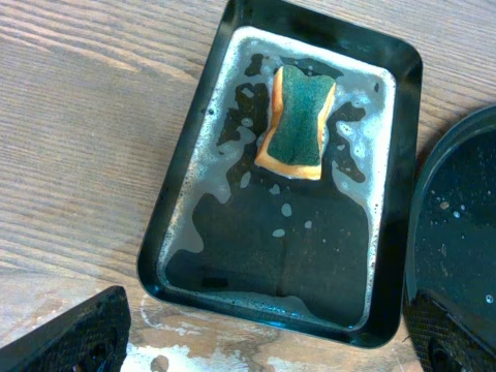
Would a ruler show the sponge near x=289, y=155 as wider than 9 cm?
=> No.
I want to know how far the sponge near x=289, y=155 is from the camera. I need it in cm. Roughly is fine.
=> Roughly 27 cm from the viewpoint.
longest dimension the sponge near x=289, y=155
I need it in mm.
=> Roughly 90 mm at its longest.
